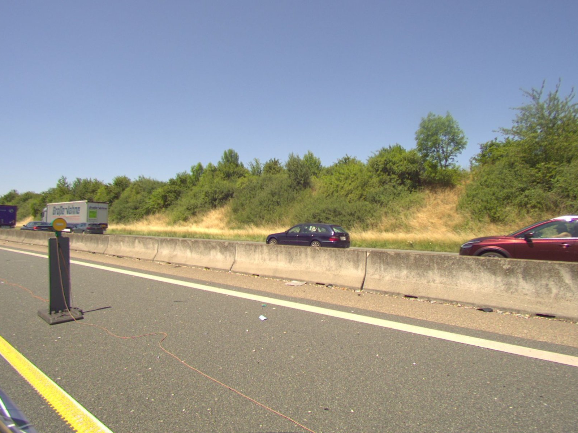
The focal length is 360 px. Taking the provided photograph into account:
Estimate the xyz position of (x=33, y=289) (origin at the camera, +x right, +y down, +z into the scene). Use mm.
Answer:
(-5436, 1505, 7562)

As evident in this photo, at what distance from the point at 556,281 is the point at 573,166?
80.4ft

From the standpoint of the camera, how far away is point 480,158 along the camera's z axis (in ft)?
112

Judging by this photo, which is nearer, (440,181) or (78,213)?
(440,181)

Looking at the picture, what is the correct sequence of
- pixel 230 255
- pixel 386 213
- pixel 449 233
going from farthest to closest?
pixel 386 213 > pixel 449 233 > pixel 230 255

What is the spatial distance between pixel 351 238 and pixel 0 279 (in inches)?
507

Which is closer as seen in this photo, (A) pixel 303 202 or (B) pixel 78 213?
(A) pixel 303 202

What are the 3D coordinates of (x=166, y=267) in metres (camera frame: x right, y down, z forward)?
(-3.73, 1.50, 10.87)

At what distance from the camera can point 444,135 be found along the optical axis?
31.7 meters

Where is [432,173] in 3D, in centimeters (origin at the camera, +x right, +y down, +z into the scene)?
(1263, -372, 3204)

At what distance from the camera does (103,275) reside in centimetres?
924

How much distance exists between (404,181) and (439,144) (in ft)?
13.6

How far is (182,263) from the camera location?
1125 centimetres

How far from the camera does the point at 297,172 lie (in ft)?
136

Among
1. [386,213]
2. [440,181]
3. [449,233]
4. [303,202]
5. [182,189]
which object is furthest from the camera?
[182,189]

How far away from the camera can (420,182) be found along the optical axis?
3384 centimetres

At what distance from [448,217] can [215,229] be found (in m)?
26.0

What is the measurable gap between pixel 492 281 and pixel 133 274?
8.27m

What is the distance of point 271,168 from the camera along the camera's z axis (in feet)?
173

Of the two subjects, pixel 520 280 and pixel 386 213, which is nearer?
pixel 520 280

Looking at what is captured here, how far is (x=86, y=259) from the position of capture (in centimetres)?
1323

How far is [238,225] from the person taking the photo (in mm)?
39898

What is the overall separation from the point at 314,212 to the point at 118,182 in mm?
50779
